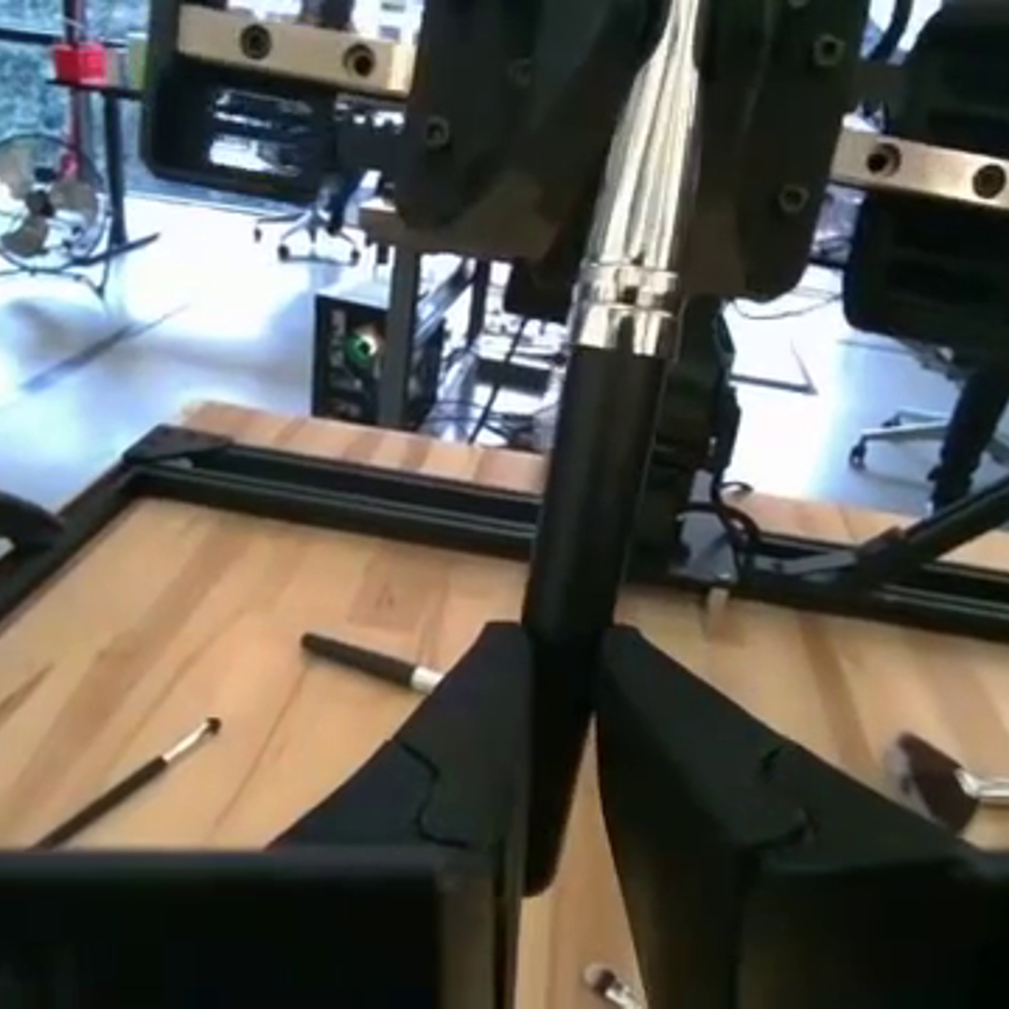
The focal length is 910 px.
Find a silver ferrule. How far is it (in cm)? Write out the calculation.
Pixel: (629, 292)
Edge pixels: (606, 169), (694, 181)
Apparent size = √((694 − 606)² + (181 − 169)²) = 89 px
Physical size ≈ 1.1 cm
Depth = focal length × physical size / apparent size = 910 × 1.1 / 89 = 11.2 cm
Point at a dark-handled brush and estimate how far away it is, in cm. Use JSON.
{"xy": [945, 788], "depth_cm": 47.0}
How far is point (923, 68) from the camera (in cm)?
16.1
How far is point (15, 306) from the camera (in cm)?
352.0
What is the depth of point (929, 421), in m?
3.13
